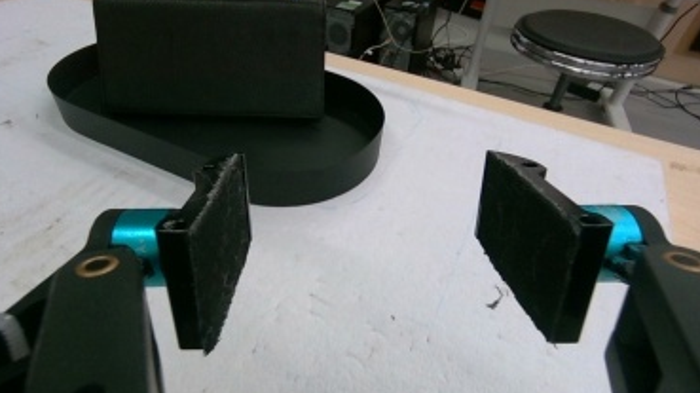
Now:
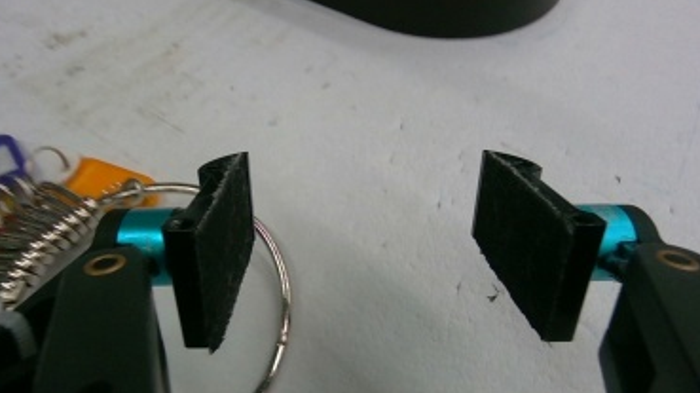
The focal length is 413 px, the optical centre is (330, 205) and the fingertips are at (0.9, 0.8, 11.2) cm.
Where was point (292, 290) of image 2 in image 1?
out of view
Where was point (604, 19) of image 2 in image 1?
[402, 185]
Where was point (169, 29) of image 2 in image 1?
[55, 205]
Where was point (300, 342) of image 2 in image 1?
out of view
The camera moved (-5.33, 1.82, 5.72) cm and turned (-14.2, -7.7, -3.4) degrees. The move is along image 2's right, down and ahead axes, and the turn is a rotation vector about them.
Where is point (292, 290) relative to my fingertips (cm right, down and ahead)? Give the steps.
In image 1: out of view, so can't triangulate
Estimated depth: about 13.9 cm
Right of the camera = (x - centre x) * depth / focal length = (292 - 330) * 13.9 / 413 = -1.3 cm
Down from the camera = (y - centre y) * depth / focal length = (290 - 205) * 13.9 / 413 = 2.9 cm
From the fingertips = (right, down, depth) - fingertips = (-1.3, 2.9, 13.9) - (0.9, 0.8, 11.2) = (-2.2, 2.1, 2.7) cm
Between the fingers? no
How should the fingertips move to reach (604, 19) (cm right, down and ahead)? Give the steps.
In image 1: (402, 185)
Lens distortion: small
Corrected for the turn = (402, 185) rotated by (14.2, 7.7, 3.4) degrees = (470, 83)
Parallax in x = 470 - 604 = -134 px
Pixels from centre = 470 - 330 = 140 px
Depth = (focal length * move right - pixels from centre * move ahead) / parallax = (413 * (-5.33) - 140 * 5.72) / (-134) = (-2201.29 - 800.8) / (-134) = -3002.09 / (-134) = 22.4 cm
Right of the camera: about 15.0 cm
Down from the camera: about -10.2 cm
From the fingertips = (right, down, depth) - fingertips = (15.0, -10.2, 22.4) - (0.9, 0.8, 11.2) = (14.1, -11.0, 11.2) cm
Between the fingers? no
